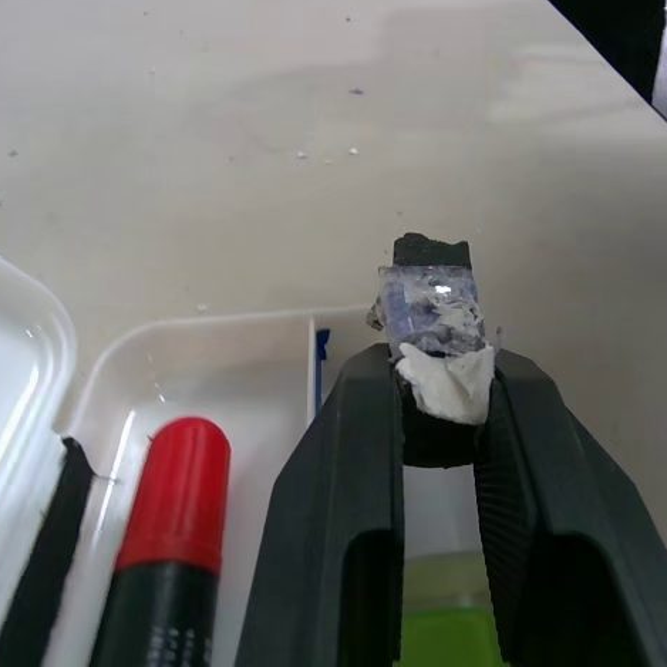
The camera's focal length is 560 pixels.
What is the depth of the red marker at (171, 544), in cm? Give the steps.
Real size ~ 1.9 cm
Endpoints: (123, 539), (221, 551)
Apparent size = sqrt((221 - 123)**2 + (551 - 539)**2) = 99 px
Depth = focal length * real size / apparent size = 560 * 1.9 / 99 = 10.7 cm
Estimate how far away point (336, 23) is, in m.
0.347
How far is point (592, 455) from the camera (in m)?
0.069
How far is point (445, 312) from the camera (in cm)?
9.3
